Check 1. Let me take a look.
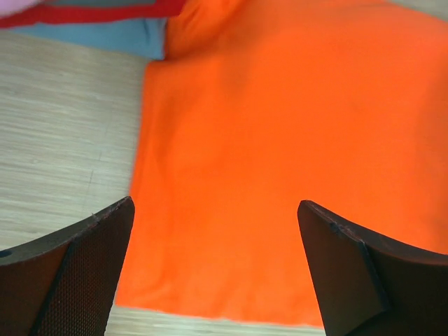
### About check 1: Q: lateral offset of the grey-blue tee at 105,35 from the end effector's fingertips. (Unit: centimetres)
left: 10.8

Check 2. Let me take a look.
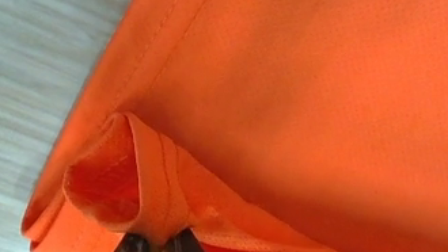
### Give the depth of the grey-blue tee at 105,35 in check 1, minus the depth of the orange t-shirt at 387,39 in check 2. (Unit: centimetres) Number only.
10.8

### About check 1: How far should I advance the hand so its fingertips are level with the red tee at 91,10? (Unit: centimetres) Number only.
16.3

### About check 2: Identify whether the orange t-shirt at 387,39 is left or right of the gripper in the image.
right

